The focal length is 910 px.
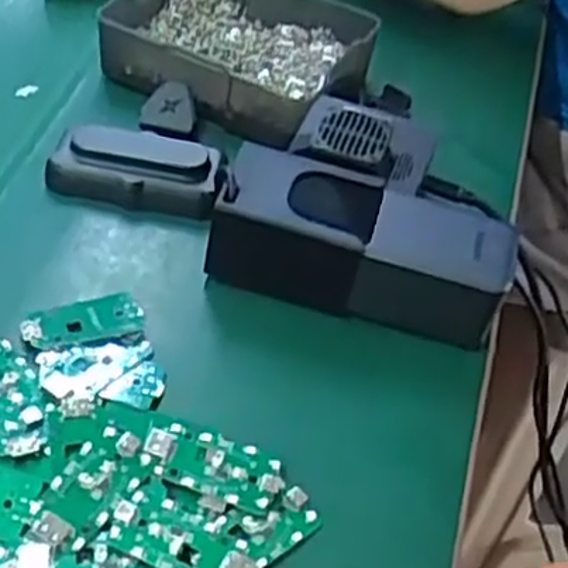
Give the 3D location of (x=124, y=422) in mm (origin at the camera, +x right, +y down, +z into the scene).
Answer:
(-77, 66, 429)

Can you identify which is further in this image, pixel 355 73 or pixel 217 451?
pixel 355 73

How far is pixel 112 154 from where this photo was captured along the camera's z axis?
53.5 cm

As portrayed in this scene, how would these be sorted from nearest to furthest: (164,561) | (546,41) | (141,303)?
(164,561), (141,303), (546,41)

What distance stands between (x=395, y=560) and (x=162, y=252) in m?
0.215

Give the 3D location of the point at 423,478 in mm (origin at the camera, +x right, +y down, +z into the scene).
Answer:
(66, 94, 444)

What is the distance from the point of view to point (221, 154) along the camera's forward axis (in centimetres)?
55.0

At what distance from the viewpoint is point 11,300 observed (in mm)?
481

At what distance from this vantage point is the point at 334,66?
0.614 metres

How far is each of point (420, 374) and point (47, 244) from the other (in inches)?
8.75

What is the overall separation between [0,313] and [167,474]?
0.432 feet

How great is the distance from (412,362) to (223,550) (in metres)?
0.156

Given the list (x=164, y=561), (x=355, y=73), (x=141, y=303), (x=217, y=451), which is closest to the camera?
(x=164, y=561)

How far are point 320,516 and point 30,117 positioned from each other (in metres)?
0.342

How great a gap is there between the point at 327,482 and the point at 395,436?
46 mm

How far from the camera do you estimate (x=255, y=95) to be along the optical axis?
0.573m

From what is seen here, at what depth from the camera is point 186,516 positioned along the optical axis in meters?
0.405

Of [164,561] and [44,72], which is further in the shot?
[44,72]

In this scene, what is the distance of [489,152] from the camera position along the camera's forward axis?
65.1 centimetres

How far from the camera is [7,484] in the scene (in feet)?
1.330

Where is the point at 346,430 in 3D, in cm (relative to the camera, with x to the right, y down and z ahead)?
(3.0, 7.3, 45.7)

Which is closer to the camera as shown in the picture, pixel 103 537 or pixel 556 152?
pixel 103 537

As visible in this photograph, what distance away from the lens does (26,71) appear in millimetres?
637
